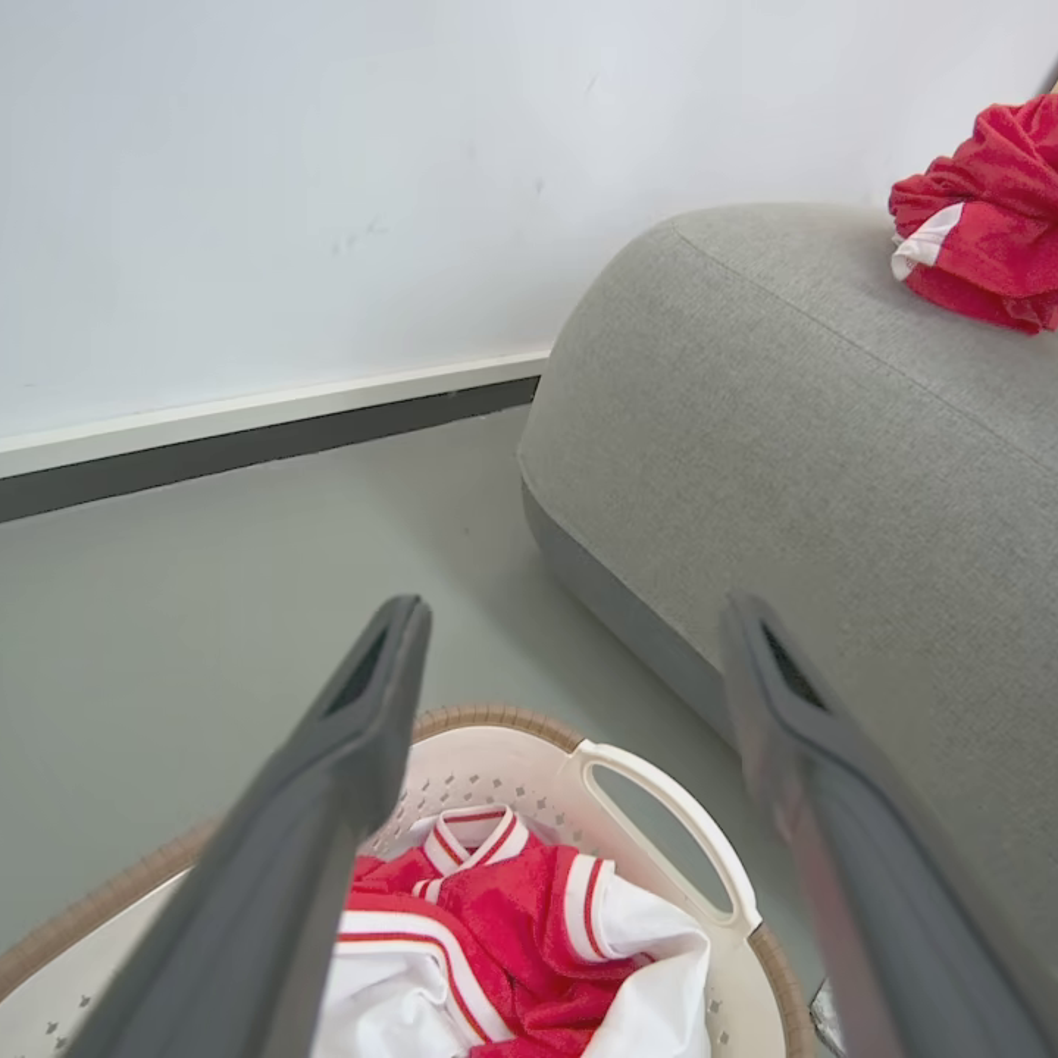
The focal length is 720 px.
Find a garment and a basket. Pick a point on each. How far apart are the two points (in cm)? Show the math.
Garment: pixel (1001, 210), depth: about 38.5 cm
Basket: pixel (491, 754), depth: about 37.5 cm
Offset in the image plane: about 40.6 cm
Depth offset = 38.5 - 37.5 = 1.0 cm
Straight-line distance = sqrt(offset in the image plane^2 + depth offset^2) = sqrt(40.6^2 + 1.0^2) = 40.6 cm
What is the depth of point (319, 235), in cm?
55.8
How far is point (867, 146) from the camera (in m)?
1.041
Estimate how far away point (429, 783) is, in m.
0.377
